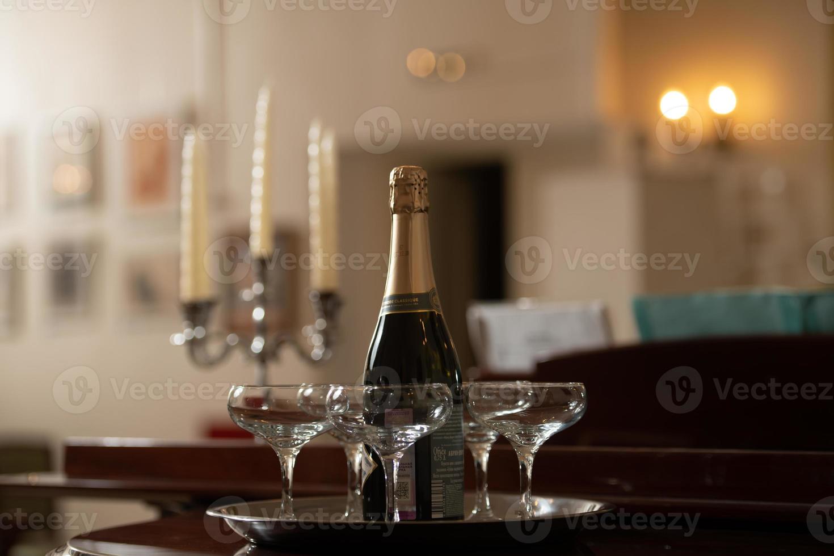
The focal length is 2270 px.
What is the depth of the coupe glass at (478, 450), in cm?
201.2
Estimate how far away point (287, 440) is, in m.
1.910
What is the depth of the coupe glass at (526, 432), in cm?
189.9
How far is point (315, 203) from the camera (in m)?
2.593
